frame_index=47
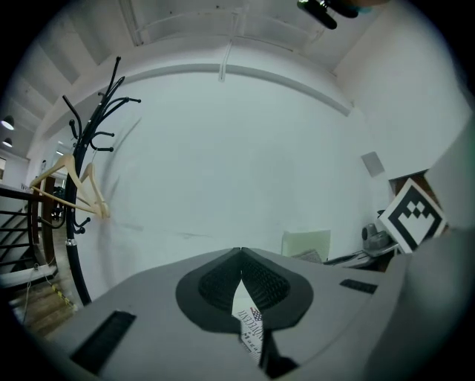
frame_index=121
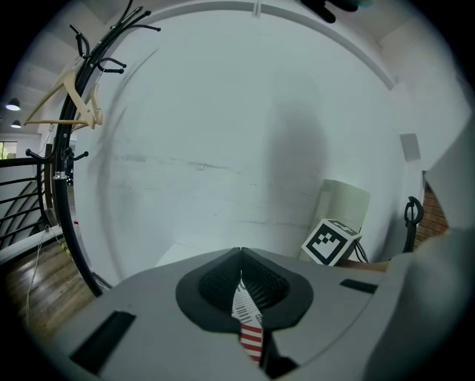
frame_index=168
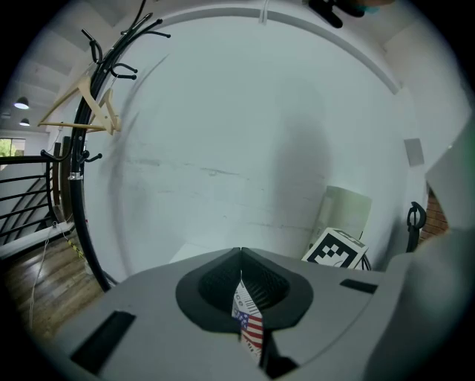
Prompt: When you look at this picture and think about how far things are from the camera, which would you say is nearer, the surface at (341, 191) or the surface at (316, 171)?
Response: the surface at (341, 191)

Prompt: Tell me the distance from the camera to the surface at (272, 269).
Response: 2.6 in

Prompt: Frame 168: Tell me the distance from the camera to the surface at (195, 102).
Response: 12.9 in

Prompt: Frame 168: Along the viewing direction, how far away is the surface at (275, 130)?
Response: 13.3 in

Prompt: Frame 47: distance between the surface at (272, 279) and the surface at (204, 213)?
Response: 16.1 in

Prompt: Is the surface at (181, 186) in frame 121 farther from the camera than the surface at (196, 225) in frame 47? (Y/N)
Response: N

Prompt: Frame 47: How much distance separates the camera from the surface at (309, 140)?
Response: 22.9 in

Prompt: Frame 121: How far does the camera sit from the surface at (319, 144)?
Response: 12.7 in

